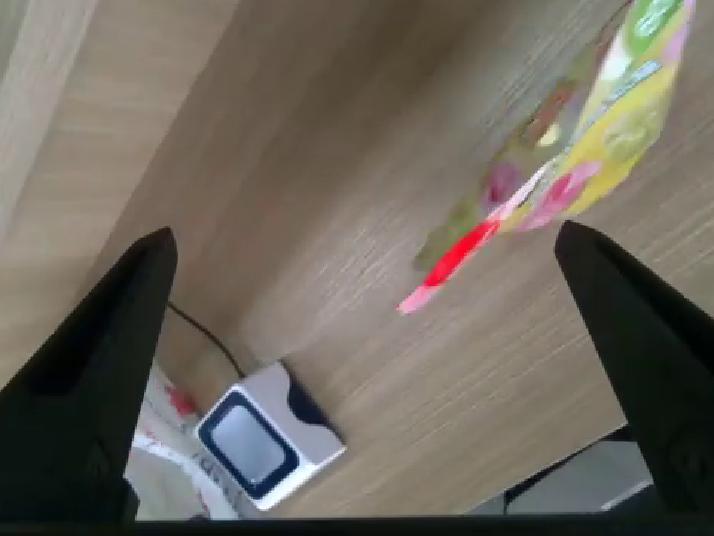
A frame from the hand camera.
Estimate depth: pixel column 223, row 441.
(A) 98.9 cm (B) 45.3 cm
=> (B)
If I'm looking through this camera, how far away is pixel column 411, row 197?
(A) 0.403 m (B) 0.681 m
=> (A)
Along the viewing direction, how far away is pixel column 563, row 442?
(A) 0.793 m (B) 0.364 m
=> (B)
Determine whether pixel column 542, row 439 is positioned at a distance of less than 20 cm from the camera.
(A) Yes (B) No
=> (B)
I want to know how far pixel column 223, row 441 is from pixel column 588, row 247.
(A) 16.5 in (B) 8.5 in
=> (A)
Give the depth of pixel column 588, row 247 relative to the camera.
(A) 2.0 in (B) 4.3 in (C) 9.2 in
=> (B)
